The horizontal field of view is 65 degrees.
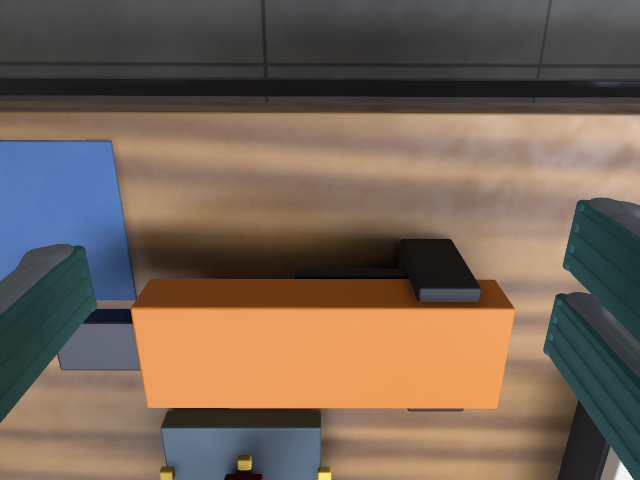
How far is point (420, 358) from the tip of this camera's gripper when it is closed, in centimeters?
21.6

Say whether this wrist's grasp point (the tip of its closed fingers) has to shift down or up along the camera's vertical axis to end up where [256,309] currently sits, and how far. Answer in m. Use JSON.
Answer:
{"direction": "down", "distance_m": 0.033}

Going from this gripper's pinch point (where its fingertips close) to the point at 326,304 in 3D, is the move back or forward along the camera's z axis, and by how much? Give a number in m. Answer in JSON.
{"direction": "forward", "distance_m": 0.184}

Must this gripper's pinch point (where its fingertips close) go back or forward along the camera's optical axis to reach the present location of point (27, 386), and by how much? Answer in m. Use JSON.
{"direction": "back", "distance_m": 0.026}

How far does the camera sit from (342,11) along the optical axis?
1.052m

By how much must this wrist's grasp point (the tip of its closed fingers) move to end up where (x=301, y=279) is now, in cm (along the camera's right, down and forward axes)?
(-1.4, 1.7, 21.5)

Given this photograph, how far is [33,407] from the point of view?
17.81 inches

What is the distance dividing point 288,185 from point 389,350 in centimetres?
13.9

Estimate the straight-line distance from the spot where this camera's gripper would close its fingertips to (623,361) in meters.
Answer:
0.069

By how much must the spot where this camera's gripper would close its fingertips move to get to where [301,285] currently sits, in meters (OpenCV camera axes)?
(-0.014, 0.021, 0.207)

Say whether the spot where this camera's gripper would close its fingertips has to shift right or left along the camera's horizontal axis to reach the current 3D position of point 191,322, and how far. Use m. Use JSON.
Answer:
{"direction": "left", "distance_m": 0.082}

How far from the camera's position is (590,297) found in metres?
0.127

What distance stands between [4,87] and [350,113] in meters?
0.826

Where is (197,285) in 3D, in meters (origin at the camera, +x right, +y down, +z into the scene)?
(-0.082, 0.031, 0.336)

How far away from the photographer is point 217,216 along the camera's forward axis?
0.380m

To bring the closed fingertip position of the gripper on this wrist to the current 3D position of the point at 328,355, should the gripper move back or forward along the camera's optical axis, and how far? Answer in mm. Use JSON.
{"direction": "forward", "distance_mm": 194}

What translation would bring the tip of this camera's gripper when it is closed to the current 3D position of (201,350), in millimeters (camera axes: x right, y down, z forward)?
(-77, 61, 192)

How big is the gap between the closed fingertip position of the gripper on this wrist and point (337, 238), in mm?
258

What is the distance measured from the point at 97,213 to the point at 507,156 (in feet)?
1.001

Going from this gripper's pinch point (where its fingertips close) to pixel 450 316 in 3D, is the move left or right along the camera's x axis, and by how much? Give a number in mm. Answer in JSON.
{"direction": "right", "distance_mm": 80}
